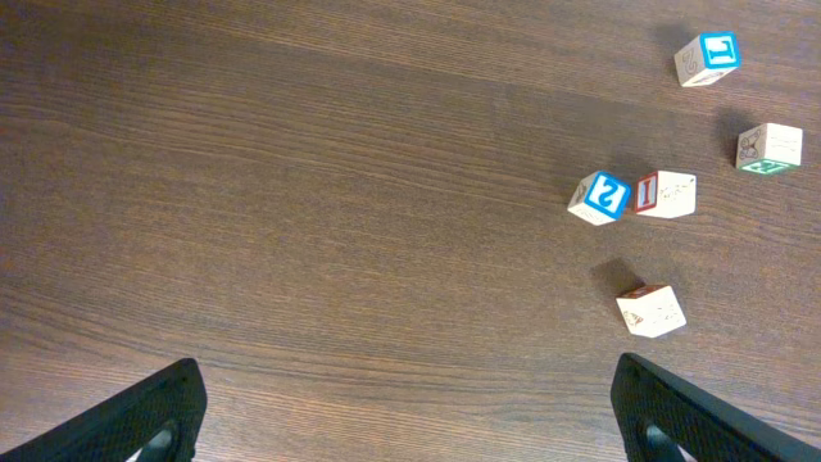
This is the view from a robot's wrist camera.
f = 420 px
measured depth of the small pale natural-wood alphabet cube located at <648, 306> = 30.8cm
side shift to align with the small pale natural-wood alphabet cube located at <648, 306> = 17.7cm to the right
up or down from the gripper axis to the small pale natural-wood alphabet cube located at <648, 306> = down
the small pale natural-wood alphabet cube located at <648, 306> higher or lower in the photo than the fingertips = higher
